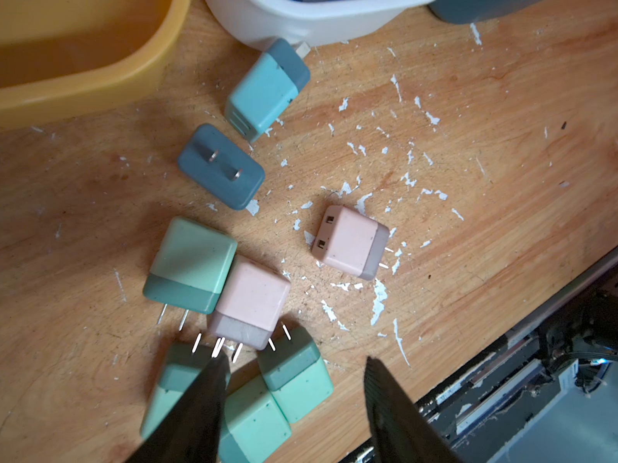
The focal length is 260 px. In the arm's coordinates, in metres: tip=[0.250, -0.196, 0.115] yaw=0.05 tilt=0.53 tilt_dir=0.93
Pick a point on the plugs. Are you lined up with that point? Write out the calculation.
Plugs: at (348, 240)
Where the gripper would land: (252, 302)
Offset right in the image ≈ 0.069 m
Offset up in the image ≈ 0.033 m
Image right, in the arm's axes = (cos(yaw), sin(yaw)) = (cos(0.05), sin(0.05)) = (0.999, 0.050)
Image up, in the arm's axes = (-sin(yaw), cos(yaw)) = (-0.050, 0.999)
Move = offset right · image right + offset up · image up = 0.069 · (0.999, 0.050) + 0.033 · (-0.050, 0.999) = (0.067, 0.036) m
New position = tip + move = (0.250, -0.196) + (0.067, 0.036) = (0.317, -0.160) m
Length of the move = √(0.067² + 0.036²) = 0.076 m
Lined up (within 0.02 m)? 0.076 ≥ 0.02, so no
